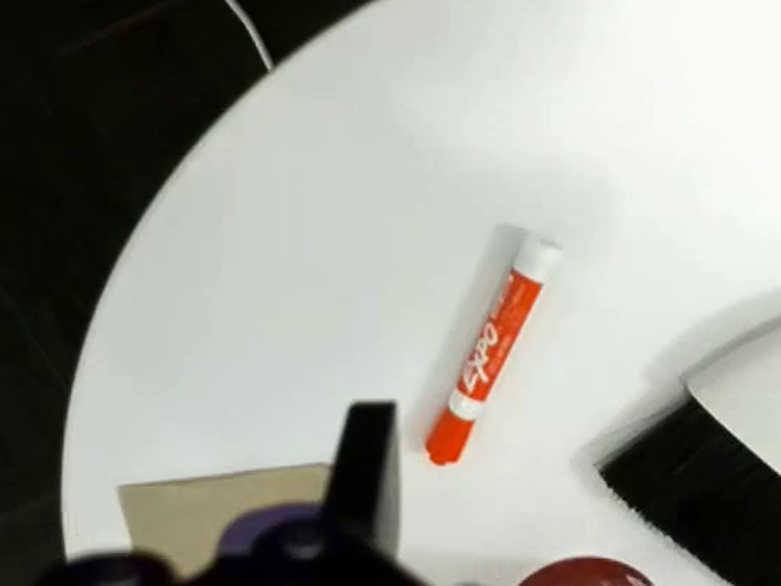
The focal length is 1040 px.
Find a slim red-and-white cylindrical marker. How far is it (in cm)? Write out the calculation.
Location: (538, 252)
Edge pixels: (434, 462), (545, 241)
Apparent span = sqrt((545 - 434)**2 + (462 - 241)**2) = 247 px
Actual span ~ 11.7 cm
Depth = focal length * actual span / apparent span = 1040 * 11.7 / 247 = 49.3 cm
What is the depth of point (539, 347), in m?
0.496
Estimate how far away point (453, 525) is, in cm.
52.9
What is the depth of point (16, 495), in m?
1.278
